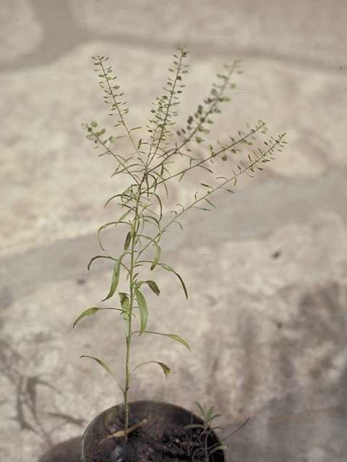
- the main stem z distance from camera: 69.0 centimetres
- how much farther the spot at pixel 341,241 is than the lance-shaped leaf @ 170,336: 29.1 centimetres
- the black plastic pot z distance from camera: 76.4 centimetres
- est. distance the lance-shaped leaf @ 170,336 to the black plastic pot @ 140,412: 9.6 centimetres
